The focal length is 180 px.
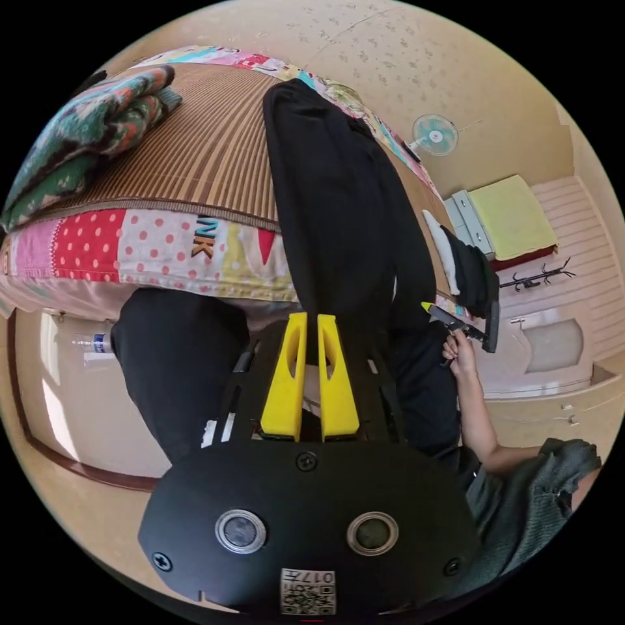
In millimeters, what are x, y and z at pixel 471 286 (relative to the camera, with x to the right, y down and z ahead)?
(710, -148, 644)

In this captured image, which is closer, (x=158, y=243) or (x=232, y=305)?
(x=158, y=243)

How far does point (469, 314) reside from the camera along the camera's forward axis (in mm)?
814

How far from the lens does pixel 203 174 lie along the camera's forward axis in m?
0.17

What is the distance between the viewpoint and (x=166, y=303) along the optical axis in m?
0.17

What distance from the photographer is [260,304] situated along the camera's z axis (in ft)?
0.85

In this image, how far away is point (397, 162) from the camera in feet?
2.34

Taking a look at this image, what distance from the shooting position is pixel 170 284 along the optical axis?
0.17 meters

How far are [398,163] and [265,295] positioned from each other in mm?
1069

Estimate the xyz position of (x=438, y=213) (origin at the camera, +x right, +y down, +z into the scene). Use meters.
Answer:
(0.764, -0.652, 0.871)

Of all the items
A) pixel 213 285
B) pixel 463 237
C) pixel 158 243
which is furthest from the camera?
pixel 463 237

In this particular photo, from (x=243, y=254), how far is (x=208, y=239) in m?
0.05

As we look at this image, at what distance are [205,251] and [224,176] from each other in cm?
11.4

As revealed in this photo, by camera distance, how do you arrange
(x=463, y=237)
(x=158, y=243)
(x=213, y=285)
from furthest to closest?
(x=463, y=237) → (x=213, y=285) → (x=158, y=243)

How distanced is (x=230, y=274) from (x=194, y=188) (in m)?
0.12

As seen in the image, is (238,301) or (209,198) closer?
(209,198)

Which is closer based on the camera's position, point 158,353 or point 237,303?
point 158,353

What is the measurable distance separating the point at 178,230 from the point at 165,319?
0.10 metres

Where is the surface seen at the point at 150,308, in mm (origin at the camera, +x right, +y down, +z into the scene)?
(-190, -12, 162)

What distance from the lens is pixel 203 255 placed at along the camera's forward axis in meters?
0.18

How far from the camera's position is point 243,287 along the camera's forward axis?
221 millimetres

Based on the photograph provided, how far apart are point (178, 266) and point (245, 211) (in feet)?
0.34

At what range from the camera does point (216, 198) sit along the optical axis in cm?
17.2
